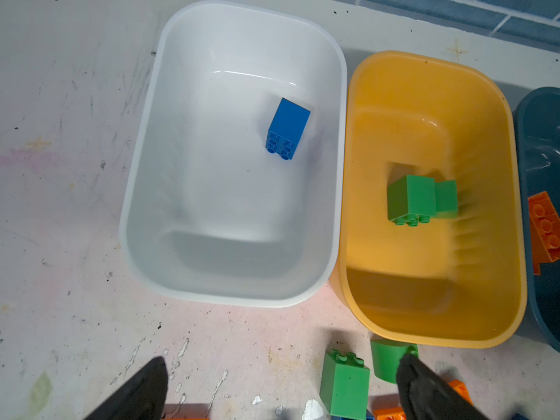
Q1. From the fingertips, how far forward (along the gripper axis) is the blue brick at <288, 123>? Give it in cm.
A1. Around 18.5cm to go.

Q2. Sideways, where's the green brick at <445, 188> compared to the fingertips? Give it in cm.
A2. Roughly 16.7cm right.

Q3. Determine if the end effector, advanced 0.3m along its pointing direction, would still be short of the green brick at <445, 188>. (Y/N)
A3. N

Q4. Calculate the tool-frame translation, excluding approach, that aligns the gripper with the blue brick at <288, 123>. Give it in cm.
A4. The gripper should go 0.9cm right and 6.8cm up.

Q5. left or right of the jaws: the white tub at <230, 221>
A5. Hmm, left.

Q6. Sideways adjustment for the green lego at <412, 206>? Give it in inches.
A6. It's 5.1in right.

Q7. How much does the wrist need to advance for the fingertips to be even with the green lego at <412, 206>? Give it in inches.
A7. Estimated 5.9in.

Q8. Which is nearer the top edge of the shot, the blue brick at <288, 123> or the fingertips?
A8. The blue brick at <288, 123> is closer to the top edge than the fingertips.

